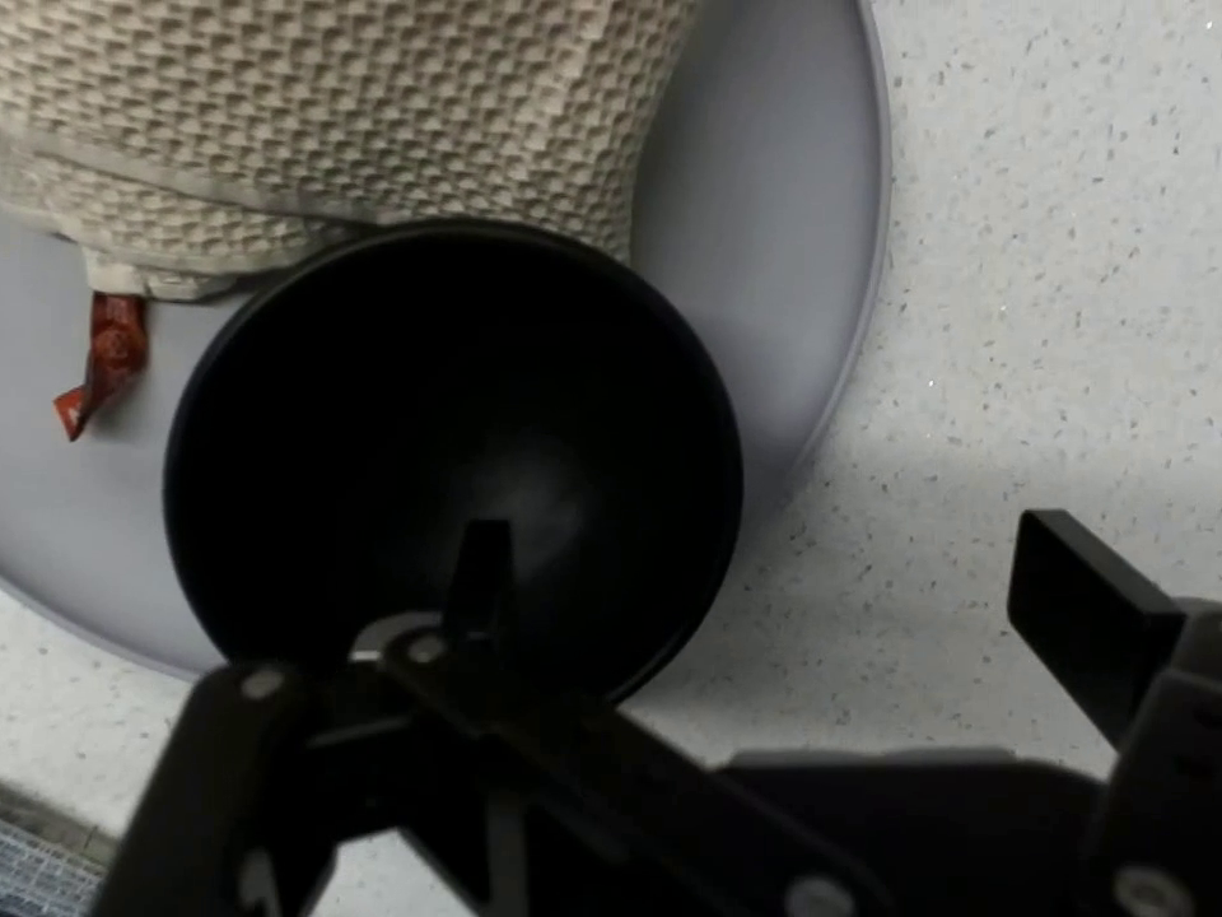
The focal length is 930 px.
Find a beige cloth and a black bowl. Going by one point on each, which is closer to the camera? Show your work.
Beige cloth: pixel (204, 131), depth ≈ 18.8 cm
Black bowl: pixel (463, 380), depth ≈ 22.5 cm
Compare the depths: 18.8 < 22.5
Answer: beige cloth
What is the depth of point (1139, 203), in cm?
27.2
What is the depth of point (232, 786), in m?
0.09
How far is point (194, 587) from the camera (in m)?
0.19
